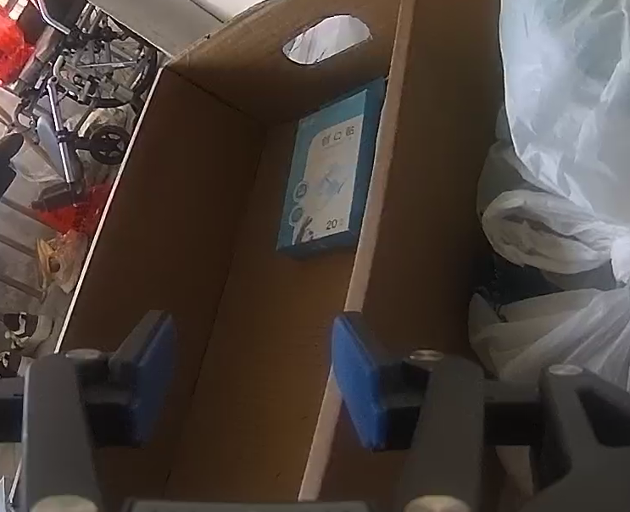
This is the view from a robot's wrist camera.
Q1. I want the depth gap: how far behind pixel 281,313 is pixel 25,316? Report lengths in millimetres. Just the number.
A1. 1776

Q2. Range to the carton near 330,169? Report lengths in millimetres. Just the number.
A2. 449

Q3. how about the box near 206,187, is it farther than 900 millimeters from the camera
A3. No

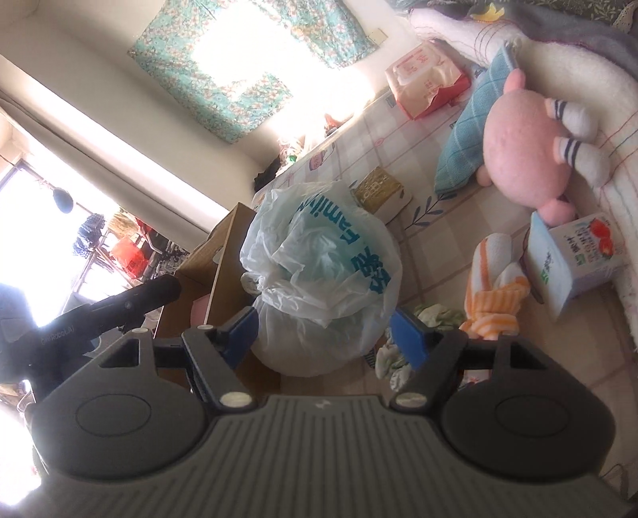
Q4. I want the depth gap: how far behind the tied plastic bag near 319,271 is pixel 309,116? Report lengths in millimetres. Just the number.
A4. 1616

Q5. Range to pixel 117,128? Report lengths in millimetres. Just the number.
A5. 1368

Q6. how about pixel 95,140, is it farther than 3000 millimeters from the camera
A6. No

